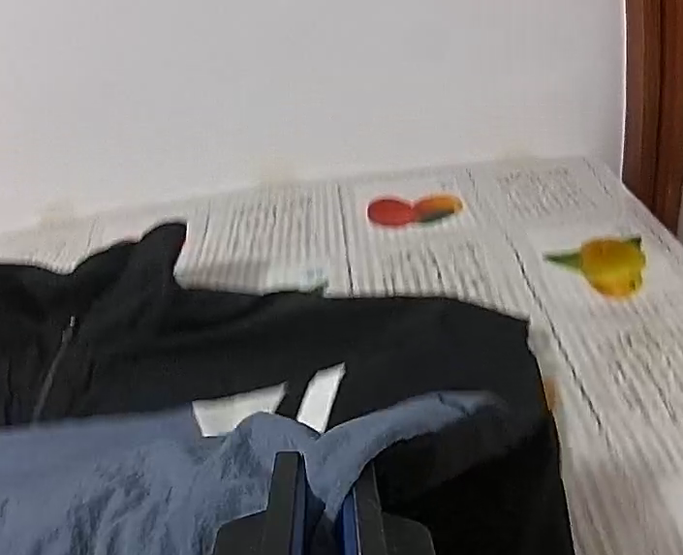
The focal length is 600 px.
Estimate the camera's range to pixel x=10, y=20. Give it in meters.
0.488m
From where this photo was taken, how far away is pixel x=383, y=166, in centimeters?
62.1cm
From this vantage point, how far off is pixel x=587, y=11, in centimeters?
53.0cm
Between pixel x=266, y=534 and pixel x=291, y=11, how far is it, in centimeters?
53.4cm
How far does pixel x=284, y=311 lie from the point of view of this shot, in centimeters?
36.9cm
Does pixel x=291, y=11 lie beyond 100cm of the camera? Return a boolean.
False
